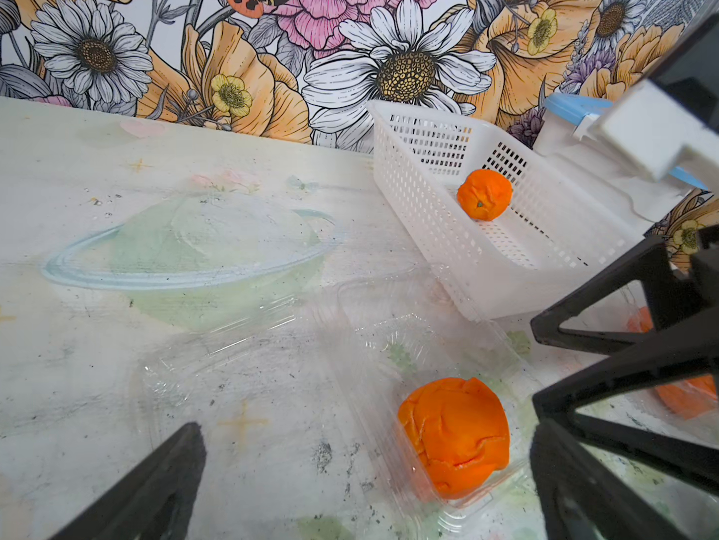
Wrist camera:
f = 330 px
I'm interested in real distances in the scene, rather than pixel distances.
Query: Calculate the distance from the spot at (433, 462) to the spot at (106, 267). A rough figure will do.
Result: I'd say 28 cm.
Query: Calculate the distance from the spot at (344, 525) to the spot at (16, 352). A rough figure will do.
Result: I'd say 23 cm.
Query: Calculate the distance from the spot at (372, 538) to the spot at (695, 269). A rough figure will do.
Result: I'd say 21 cm.
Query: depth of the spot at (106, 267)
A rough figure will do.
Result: The depth is 28 cm.
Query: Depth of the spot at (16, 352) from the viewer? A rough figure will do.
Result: It's about 22 cm away.
